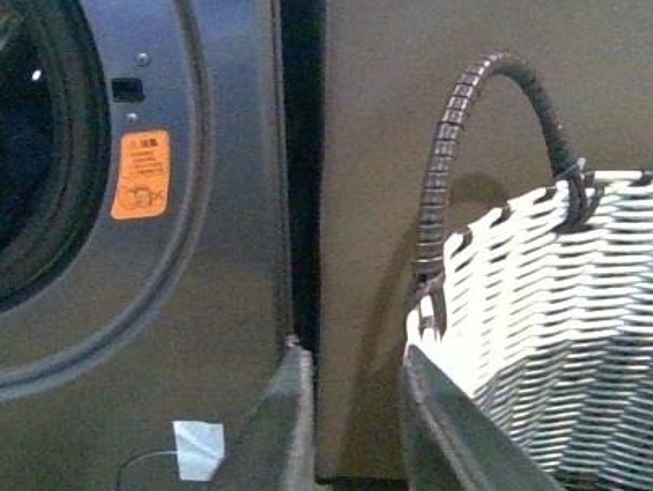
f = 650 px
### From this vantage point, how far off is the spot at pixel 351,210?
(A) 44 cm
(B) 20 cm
(A)

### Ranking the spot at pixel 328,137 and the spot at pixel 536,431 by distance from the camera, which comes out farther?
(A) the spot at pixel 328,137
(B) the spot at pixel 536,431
(B)

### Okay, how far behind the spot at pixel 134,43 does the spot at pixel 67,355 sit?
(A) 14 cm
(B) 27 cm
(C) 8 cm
(A)

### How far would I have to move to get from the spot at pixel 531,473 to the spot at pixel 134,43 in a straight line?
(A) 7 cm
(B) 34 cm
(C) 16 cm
(B)

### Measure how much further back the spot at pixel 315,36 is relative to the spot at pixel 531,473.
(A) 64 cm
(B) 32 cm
(B)

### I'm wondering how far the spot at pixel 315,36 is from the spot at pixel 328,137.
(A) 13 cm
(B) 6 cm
(B)

